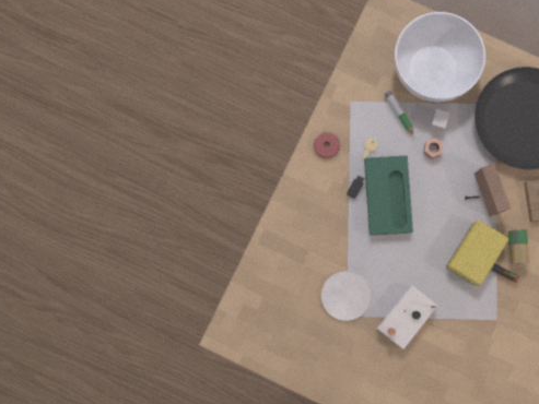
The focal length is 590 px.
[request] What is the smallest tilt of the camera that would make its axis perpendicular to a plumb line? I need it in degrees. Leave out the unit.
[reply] 80
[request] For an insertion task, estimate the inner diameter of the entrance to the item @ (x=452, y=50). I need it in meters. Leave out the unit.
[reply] 0.16
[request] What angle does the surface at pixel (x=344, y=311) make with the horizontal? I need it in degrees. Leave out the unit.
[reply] 0
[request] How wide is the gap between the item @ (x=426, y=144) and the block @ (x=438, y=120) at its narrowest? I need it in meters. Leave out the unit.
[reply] 0.02
